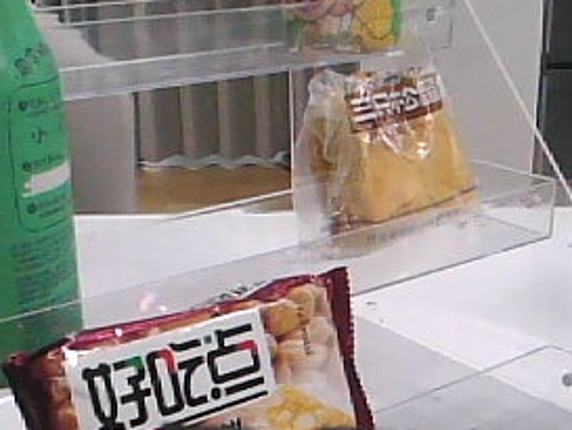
1. Does this frame include the bread?
yes
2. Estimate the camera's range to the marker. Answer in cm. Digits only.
no marker in view
3. Please tell me whether the maroon-edged cracker packet at x=200, y=401 or the surface at x=478, y=311 is farther from the camera.
surface at x=478, y=311
4. the depth at the surface at x=319, y=206 in cm? Digits only.
51
5. distance camera the surface at x=392, y=319
Answer in cm. Digits only.
70
